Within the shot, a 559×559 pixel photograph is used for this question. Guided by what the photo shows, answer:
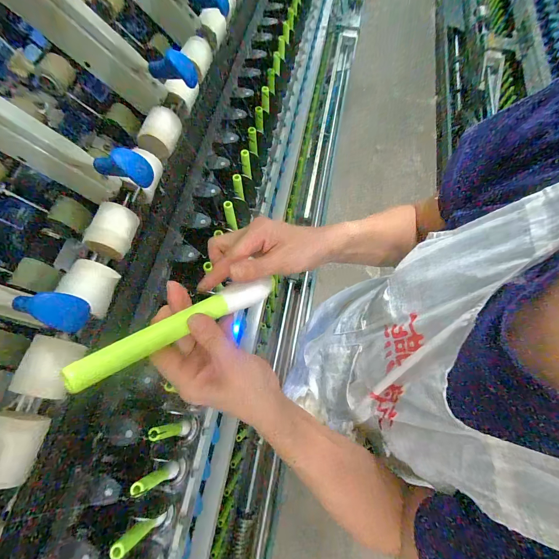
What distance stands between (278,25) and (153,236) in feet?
2.347

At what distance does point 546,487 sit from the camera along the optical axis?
6.28 inches

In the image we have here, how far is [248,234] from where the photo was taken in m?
0.288

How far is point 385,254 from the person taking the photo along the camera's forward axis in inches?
15.48

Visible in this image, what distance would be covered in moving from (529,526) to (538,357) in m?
0.097

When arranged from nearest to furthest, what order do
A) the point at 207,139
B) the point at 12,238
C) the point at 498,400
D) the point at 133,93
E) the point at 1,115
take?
the point at 498,400
the point at 1,115
the point at 12,238
the point at 133,93
the point at 207,139

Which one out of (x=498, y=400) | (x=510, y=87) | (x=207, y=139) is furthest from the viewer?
(x=510, y=87)

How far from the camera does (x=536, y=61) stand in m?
1.413

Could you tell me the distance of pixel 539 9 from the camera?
1.396 m

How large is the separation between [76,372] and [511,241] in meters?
0.322

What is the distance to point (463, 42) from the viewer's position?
1772 mm

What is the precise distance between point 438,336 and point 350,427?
189 mm

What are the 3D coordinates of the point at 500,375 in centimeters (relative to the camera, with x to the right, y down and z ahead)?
(15.4, 6.7, 20.6)

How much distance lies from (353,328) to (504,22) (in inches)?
84.61

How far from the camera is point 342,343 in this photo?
43.8cm

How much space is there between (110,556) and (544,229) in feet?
1.918

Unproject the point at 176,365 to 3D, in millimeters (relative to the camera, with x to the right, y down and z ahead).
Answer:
(-87, 72, 241)

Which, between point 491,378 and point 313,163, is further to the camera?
point 313,163

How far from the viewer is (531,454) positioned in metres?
0.169

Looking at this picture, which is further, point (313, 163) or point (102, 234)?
point (313, 163)

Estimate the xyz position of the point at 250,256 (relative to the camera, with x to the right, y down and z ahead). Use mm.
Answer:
(-28, -22, 277)

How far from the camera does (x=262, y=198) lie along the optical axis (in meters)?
0.785

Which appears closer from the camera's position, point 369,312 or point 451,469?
point 451,469
